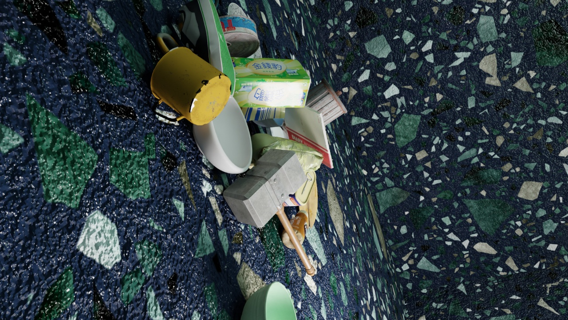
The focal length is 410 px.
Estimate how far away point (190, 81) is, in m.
0.63
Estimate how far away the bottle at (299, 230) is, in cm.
112.6
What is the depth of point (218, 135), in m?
0.77
